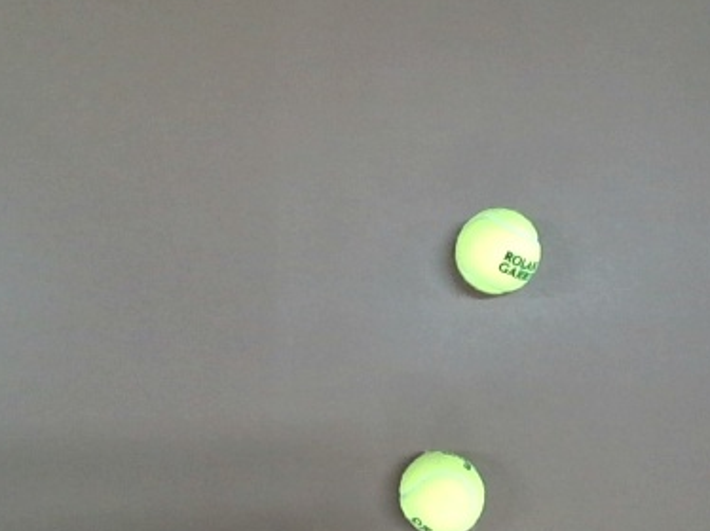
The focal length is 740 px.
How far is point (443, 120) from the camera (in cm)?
62.4
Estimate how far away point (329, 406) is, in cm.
61.9
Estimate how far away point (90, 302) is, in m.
0.616
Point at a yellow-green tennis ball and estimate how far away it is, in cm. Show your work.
Pixel: (443, 494)
Edge pixels: (411, 463), (471, 524)
Apparent size = √((471 − 411)² + (524 − 463)²) = 86 px
Physical size ≈ 6.6 cm
Distance = focal length × physical size ÷ apparent size = 740 × 6.6 ÷ 86 = 56.8 cm
